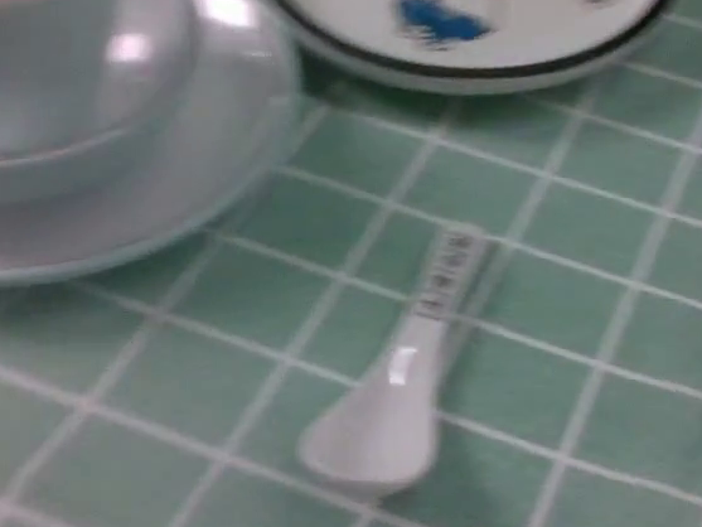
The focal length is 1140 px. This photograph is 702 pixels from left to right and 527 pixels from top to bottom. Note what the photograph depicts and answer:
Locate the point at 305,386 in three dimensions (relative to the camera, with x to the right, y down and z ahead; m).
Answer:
(-0.015, 0.040, 0.376)

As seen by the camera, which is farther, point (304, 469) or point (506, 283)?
point (506, 283)

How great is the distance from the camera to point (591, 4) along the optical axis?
505 millimetres

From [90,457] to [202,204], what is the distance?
9.9 cm

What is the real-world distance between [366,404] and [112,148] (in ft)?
0.39

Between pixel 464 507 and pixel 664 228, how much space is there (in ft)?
0.48

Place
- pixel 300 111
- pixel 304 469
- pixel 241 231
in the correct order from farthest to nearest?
pixel 300 111 → pixel 241 231 → pixel 304 469

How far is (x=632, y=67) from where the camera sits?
0.49 meters

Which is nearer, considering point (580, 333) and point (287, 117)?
point (580, 333)

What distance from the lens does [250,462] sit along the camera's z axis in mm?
356

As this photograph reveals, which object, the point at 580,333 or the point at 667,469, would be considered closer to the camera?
the point at 667,469

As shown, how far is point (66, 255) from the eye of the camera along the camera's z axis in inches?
15.32

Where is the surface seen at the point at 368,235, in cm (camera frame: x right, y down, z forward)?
(0.7, -1.0, 42.2)

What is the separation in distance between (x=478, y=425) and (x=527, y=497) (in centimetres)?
3.0

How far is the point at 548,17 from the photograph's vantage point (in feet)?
1.64

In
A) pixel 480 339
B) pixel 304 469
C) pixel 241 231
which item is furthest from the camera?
pixel 241 231

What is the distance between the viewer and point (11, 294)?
40.1cm

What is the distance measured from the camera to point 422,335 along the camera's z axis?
0.38 meters

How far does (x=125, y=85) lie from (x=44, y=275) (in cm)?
7.7

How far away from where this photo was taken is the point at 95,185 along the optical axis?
406 millimetres

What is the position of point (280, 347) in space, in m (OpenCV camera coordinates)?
(-0.023, 0.028, 0.387)

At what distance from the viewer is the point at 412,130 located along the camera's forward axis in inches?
18.11

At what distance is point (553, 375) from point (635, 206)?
90 millimetres
